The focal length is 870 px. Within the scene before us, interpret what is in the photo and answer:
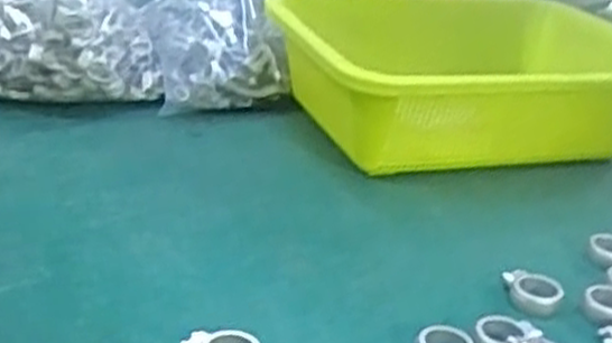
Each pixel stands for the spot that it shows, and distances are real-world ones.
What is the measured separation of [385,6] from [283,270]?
295 mm

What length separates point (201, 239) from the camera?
0.463 m

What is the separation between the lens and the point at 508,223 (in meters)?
0.517

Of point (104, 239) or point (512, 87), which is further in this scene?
point (512, 87)

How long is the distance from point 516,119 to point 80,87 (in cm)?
28.9

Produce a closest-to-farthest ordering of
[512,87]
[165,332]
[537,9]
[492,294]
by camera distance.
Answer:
[165,332] < [492,294] < [512,87] < [537,9]

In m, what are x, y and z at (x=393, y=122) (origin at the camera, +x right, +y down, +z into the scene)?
(0.054, -0.030, 0.532)

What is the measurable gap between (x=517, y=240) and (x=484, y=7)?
25.4cm

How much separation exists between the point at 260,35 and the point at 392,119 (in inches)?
7.45

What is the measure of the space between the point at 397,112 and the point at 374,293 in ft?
0.442

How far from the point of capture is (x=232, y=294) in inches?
16.50

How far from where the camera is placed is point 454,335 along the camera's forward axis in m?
0.387

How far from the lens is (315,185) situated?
1.808 ft

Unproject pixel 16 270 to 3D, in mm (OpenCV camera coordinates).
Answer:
(-137, 47, 418)

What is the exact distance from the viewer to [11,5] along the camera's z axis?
1.925 ft

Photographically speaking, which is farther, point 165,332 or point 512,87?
point 512,87

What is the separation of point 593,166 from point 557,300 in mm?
210

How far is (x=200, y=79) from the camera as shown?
24.55 inches

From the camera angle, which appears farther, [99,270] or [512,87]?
[512,87]

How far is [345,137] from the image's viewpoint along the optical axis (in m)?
0.556

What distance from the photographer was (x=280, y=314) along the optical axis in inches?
16.14

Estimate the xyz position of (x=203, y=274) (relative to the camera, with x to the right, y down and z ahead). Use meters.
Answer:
(-0.051, 0.051, 0.433)

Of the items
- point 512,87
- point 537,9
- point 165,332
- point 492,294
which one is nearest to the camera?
point 165,332
